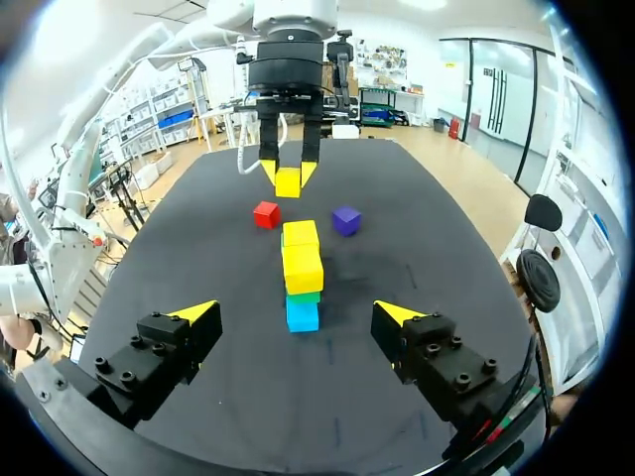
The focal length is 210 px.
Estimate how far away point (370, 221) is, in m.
0.329
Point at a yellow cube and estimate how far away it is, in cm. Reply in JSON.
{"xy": [303, 268], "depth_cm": 16.1}
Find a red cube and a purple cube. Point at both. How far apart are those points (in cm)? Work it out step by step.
Red cube: at (268, 212), depth ~ 31.5 cm
Purple cube: at (347, 218), depth ~ 29.6 cm
Offset in the image plane ~ 11.7 cm
Depth offset = 31.5 - 29.6 = 1.9 cm
Total distance = sqrt(offset in the image plane**2 + depth offset**2) = sqrt(11.7**2 + 1.9**2) = 11.9 cm
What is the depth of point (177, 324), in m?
0.065
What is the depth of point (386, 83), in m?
3.362
